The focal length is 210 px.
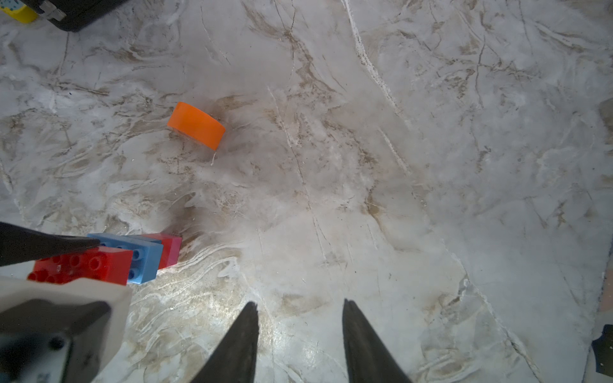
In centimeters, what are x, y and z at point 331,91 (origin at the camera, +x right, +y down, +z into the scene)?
(4.1, -12.4, 29.3)

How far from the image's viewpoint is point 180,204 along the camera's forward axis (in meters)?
0.28

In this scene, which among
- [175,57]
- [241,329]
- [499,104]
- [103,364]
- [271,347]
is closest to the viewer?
[241,329]

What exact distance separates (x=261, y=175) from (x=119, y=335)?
19.9 centimetres

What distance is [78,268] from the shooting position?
0.16m

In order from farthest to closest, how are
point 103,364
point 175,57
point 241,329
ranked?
1. point 175,57
2. point 103,364
3. point 241,329

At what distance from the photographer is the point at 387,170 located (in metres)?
0.28

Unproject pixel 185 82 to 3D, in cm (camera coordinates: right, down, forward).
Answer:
(-16.3, -14.0, 30.2)

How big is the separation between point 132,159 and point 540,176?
52.6 centimetres

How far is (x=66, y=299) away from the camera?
0.09m

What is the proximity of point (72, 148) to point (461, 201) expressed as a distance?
1.704 feet

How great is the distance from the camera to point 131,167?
0.949ft

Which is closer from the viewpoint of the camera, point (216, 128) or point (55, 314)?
point (55, 314)

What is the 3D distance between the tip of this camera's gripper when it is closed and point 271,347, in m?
0.20

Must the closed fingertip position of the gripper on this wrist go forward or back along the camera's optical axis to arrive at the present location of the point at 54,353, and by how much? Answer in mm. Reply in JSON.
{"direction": "back", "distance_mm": 23}

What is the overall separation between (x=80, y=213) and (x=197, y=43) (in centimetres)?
26.8

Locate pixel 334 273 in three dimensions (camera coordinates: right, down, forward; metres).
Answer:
(0.039, 0.095, 0.262)

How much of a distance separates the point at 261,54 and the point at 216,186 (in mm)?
183

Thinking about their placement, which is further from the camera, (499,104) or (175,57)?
(175,57)

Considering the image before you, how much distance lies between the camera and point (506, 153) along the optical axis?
0.895ft

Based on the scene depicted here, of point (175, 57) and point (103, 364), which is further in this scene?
point (175, 57)

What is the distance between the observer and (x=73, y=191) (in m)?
0.29

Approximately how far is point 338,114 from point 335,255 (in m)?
0.17

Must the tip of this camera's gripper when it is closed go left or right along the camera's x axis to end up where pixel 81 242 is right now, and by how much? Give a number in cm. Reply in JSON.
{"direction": "left", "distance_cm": 16.4}

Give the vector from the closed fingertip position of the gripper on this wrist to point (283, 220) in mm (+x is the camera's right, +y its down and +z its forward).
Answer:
(-24, -14, 178)

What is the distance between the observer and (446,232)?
0.26 meters

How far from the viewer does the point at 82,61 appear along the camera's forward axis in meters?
0.31
